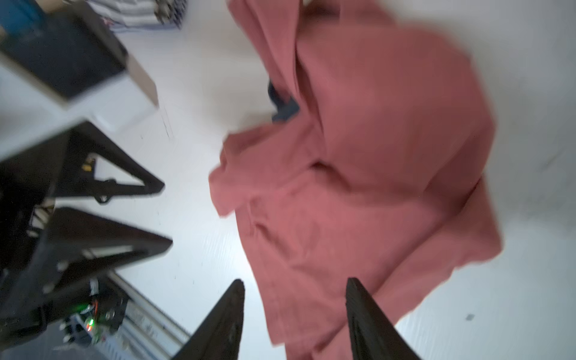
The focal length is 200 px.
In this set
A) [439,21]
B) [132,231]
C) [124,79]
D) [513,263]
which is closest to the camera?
[124,79]

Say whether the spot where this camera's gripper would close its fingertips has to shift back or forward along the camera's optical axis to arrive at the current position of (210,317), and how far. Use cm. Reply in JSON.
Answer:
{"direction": "back", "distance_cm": 2.6}

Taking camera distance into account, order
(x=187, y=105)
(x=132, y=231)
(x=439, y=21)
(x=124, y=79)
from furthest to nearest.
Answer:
1. (x=187, y=105)
2. (x=439, y=21)
3. (x=132, y=231)
4. (x=124, y=79)

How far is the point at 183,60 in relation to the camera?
1.157 feet

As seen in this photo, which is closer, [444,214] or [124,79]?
[124,79]

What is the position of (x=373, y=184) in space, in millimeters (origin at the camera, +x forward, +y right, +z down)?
(220, 86, 9)

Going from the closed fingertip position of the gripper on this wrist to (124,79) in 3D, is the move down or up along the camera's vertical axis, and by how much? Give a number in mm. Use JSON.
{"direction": "up", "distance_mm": 98}

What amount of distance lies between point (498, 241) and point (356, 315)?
18.8cm

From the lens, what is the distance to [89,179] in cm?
18.1

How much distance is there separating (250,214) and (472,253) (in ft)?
0.80

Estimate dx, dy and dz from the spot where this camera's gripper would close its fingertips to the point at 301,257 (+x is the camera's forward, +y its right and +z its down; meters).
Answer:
(0.154, 0.009, 0.044)

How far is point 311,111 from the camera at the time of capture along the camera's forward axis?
223 millimetres

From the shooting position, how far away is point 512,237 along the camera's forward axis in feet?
0.59

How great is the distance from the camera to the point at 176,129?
0.35 metres

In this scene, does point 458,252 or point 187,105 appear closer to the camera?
point 458,252

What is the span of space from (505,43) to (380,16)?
119 millimetres

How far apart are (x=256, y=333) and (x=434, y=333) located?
20.6 centimetres

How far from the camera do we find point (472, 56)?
7.78 inches

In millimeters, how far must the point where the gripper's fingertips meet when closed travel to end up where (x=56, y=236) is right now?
137

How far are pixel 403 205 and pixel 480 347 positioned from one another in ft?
0.43

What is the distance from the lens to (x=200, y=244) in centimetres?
31.2

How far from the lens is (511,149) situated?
0.18m

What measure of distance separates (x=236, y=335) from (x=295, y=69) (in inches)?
8.06

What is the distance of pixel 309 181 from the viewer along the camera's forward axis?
24.1cm

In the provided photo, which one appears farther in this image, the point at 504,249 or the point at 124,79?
the point at 504,249

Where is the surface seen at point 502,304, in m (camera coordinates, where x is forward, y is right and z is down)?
(0.179, 0.185, 0.108)

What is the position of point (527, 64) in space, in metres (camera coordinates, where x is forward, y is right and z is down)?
(0.183, 0.212, -0.096)
